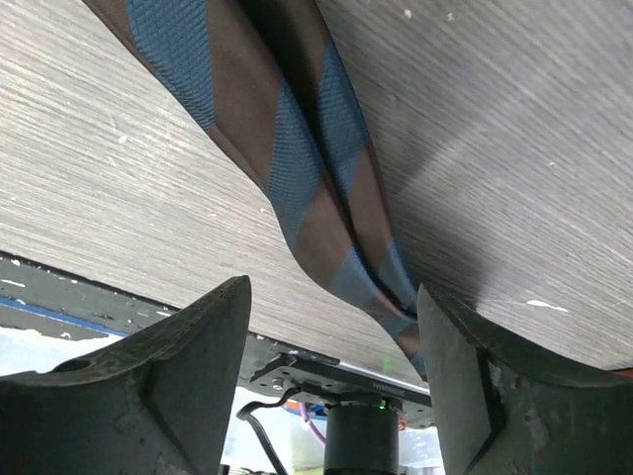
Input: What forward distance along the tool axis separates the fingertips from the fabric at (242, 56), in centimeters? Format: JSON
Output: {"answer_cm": 3.0}
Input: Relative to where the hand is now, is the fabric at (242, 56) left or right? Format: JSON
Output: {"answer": "left"}
